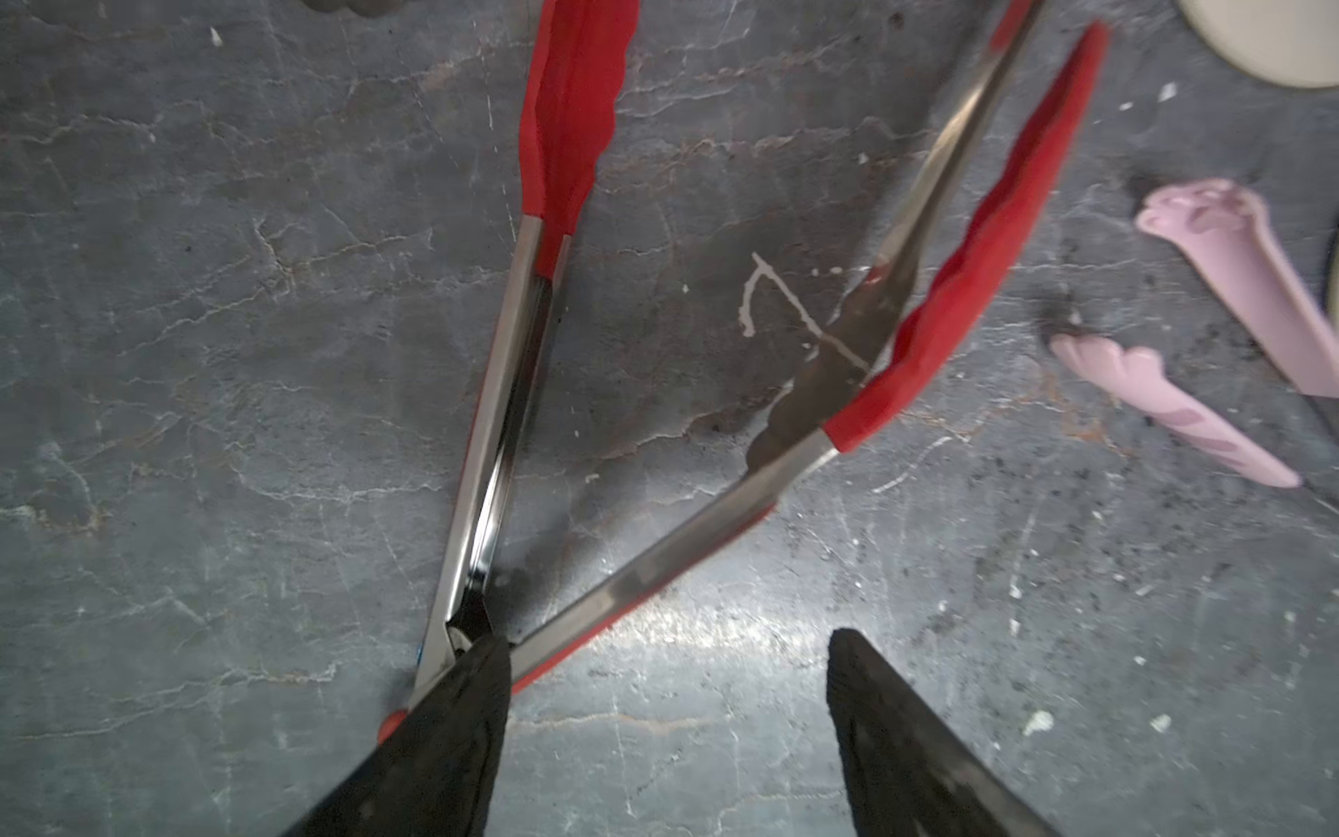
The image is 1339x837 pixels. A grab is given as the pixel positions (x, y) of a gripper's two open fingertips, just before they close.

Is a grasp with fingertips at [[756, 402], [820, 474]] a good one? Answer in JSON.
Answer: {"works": true}

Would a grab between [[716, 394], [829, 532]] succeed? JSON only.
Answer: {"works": true}

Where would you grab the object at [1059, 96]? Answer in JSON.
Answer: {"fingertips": [[743, 405], [825, 486]]}

